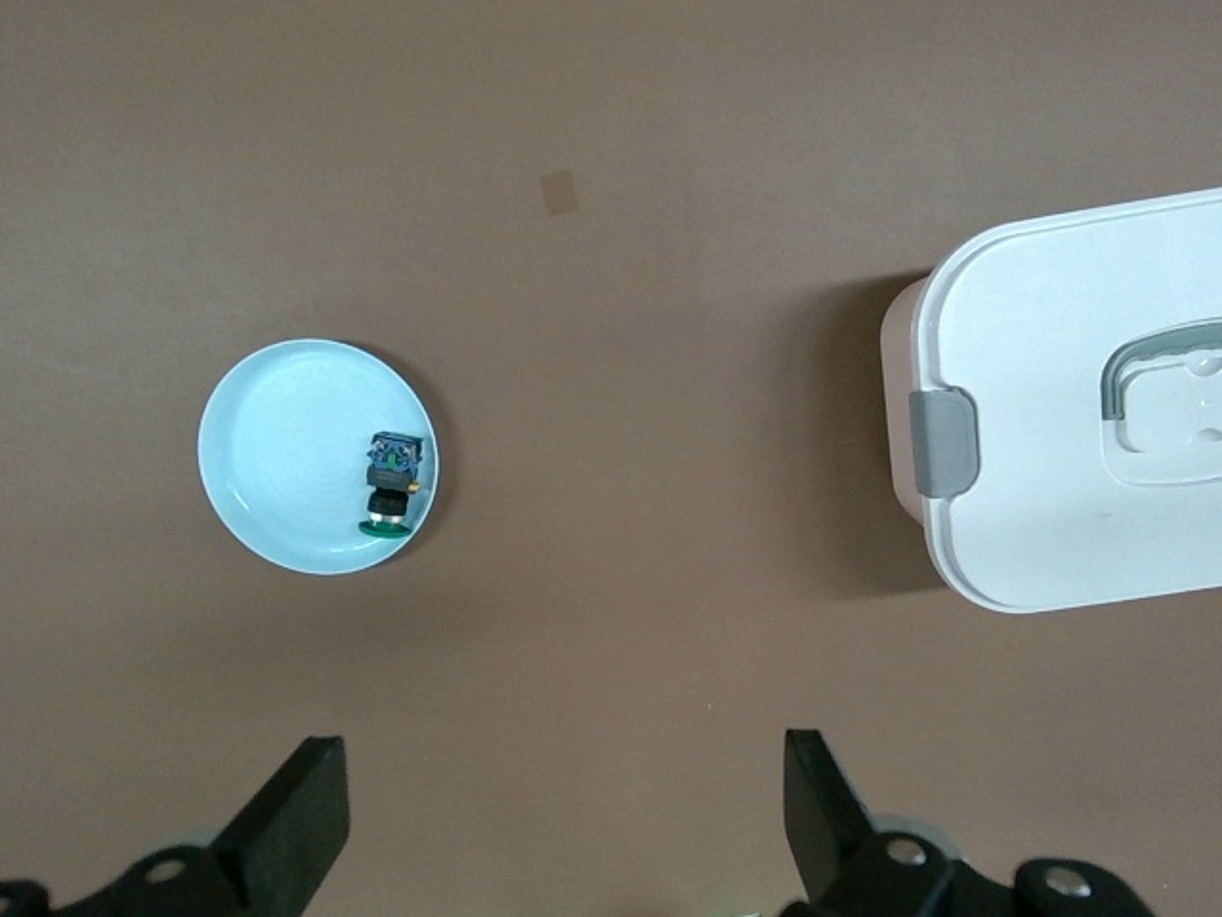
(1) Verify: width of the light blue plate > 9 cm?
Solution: Yes
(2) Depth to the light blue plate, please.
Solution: ~58.4 cm
